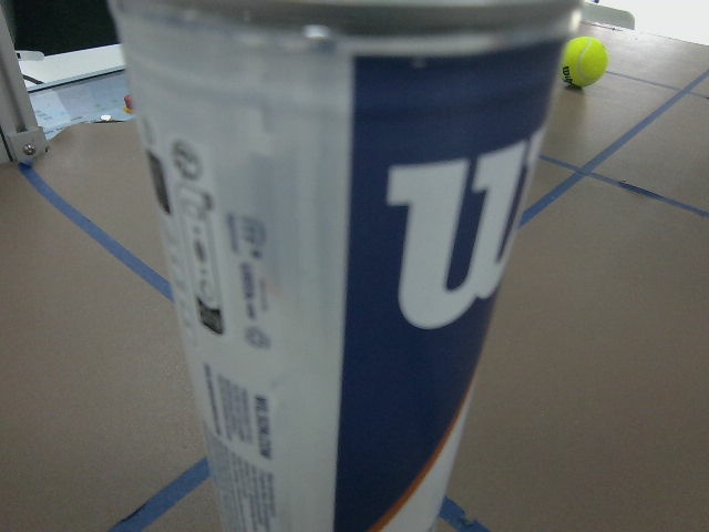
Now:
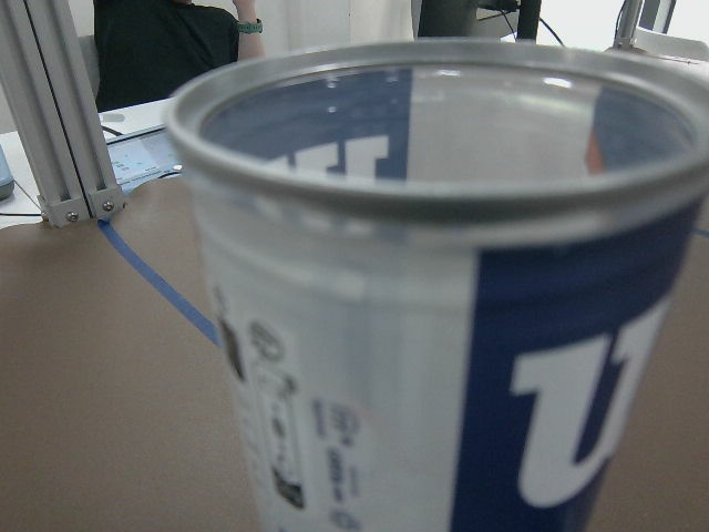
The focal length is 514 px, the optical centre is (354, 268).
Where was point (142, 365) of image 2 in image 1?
[71, 301]
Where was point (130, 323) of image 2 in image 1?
[57, 262]
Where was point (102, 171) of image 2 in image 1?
[22, 112]
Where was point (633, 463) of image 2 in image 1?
[534, 373]
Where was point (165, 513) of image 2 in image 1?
[98, 432]
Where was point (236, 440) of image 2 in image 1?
[168, 366]
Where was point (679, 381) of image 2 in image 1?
[579, 306]
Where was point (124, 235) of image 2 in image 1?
[48, 179]
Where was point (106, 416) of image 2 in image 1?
[35, 348]
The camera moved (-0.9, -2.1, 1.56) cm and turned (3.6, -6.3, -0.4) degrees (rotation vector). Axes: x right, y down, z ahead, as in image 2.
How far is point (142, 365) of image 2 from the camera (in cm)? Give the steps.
Same point in image 1: (71, 301)
Lens distortion: small
With the camera's turn undone = (71, 301) rotated by (-3.6, 6.3, 0.4) degrees = (139, 329)
Parallax in y = 329 - 365 = -36 px
Pixels from centre = 329 - 268 = 61 px
Depth = (focal length * move down - pixels from centre * move ahead) / parallax = (514 * (-2.1) - 61 * 1.56) / (-36) = (-1079.4 - 95.16) / (-36) = -1174.56 / (-36) = 32.6 cm
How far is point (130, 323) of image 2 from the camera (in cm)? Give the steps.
Same point in image 1: (57, 262)
Lens distortion: small
With the camera's turn undone = (57, 262) rotated by (-3.6, 6.3, 0.4) degrees = (128, 292)
Parallax in y = 292 - 323 = -31 px
Pixels from centre = 292 - 268 = 24 px
Depth = (focal length * move down - pixels from centre * move ahead) / parallax = (514 * (-2.1) - 24 * 1.56) / (-31) = (-1079.4 - 37.44) / (-31) = -1116.84 / (-31) = 36.0 cm
